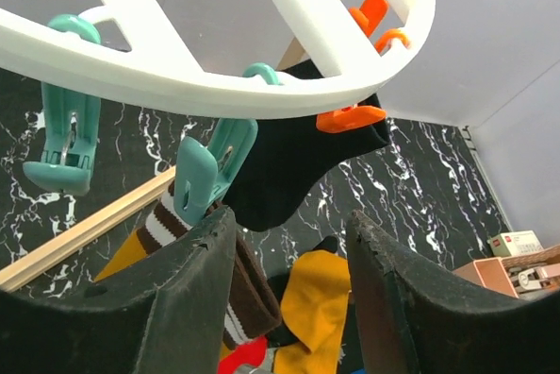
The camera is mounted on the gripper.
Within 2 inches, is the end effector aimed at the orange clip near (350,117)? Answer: Yes
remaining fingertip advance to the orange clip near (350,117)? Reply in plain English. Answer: Along the tool axis, the orange clip near (350,117) sits beyond the tool tip by 0.072 metres.
